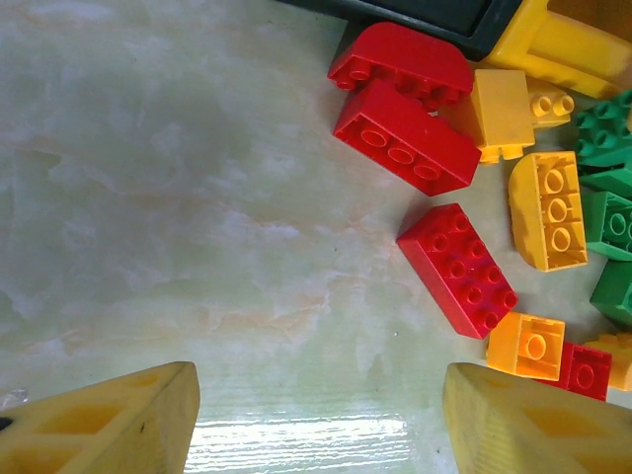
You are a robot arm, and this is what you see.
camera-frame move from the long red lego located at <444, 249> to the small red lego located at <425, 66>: 0.5 inches to the left, 3.3 inches up and 0.3 inches back
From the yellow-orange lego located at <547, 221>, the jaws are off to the left as seen in the photo.
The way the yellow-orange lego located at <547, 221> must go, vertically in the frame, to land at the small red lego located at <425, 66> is up.
